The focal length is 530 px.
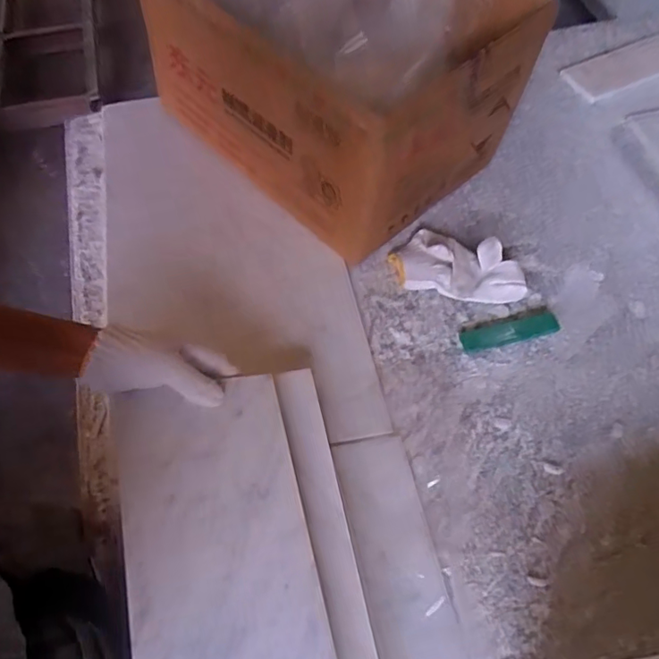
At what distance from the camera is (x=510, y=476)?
1.859ft

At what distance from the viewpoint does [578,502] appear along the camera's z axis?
55.6cm

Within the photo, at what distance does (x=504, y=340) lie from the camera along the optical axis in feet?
2.094

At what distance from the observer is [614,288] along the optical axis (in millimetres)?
695

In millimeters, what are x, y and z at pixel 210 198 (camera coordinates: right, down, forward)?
(-174, -186, 760)

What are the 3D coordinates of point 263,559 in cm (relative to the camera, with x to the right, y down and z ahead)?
(-5.5, 18.8, 41.9)

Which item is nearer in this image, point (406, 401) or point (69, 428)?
point (406, 401)

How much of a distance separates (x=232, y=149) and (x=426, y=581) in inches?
23.18

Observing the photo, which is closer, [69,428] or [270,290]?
[270,290]

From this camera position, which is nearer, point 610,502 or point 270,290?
point 610,502

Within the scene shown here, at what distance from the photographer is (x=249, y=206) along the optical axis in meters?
0.730

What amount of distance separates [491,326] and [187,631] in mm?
460

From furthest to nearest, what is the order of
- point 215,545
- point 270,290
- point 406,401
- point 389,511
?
point 270,290 > point 406,401 > point 389,511 > point 215,545

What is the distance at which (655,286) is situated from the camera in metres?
0.699

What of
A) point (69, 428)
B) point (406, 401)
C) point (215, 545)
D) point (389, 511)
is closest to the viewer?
point (215, 545)

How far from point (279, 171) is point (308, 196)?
0.067 metres

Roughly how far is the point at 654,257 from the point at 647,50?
1.392ft

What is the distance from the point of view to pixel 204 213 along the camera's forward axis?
75.5cm

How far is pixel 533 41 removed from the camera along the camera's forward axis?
615 mm

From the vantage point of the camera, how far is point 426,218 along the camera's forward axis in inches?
29.23

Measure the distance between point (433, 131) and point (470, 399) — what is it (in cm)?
28.6

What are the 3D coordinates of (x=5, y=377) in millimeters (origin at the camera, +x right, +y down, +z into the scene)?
(-900, 134, 1375)

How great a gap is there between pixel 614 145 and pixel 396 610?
718 mm
